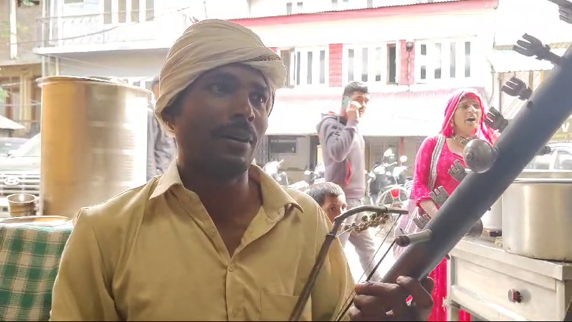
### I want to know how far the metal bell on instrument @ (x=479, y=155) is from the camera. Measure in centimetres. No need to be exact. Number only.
95

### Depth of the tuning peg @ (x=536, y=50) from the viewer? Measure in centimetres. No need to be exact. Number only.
95

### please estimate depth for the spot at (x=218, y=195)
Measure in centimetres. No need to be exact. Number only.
113

